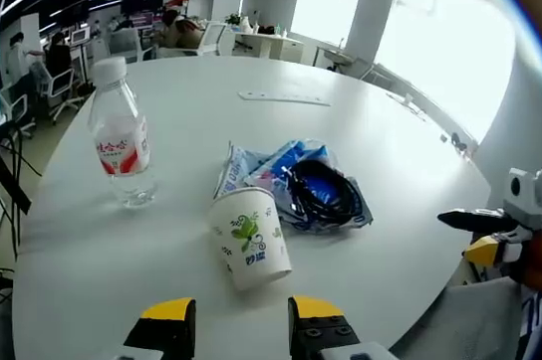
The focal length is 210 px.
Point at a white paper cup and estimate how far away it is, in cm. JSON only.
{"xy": [243, 217], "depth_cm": 17.8}
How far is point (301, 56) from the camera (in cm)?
274.5
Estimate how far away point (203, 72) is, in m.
0.609
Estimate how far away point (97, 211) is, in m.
0.224
